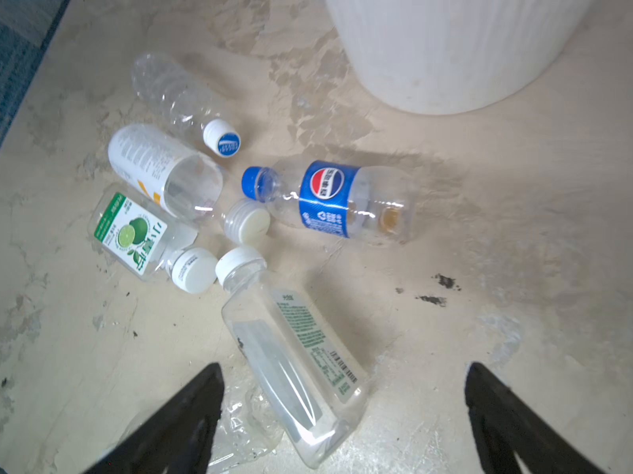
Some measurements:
If the image were spun half a turn in its own plane, would the Pepsi bottle at x=339, y=200 lie to the left or right of the white bottle at x=194, y=111?
left
An arrow in the image starts at the Pepsi bottle at x=339, y=200 and ends at the white bottle at x=194, y=111. Ignoring vertical movement, which way does it point, right or left?
left
